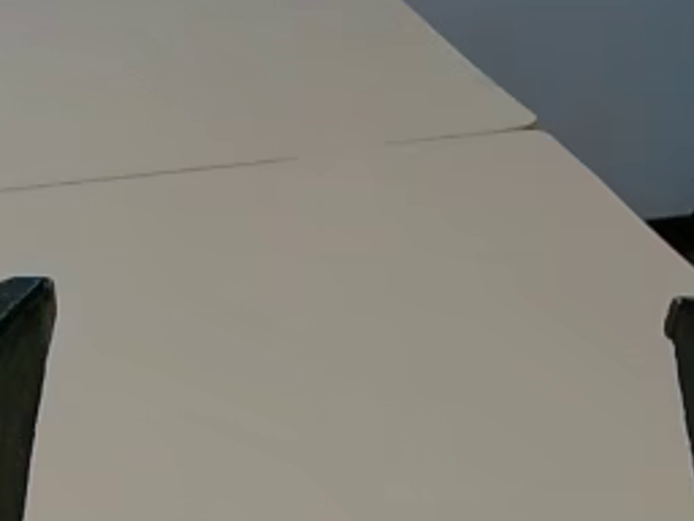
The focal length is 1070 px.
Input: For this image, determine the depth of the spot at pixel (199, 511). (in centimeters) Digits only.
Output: 30.6
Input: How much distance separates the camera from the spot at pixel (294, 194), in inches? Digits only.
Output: 18.6
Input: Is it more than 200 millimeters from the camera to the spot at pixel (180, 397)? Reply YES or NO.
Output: YES
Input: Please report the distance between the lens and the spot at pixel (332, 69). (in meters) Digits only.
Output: 0.585
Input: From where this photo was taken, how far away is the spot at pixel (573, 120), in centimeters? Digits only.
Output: 159.2
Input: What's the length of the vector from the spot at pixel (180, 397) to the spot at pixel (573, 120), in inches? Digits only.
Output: 52.2
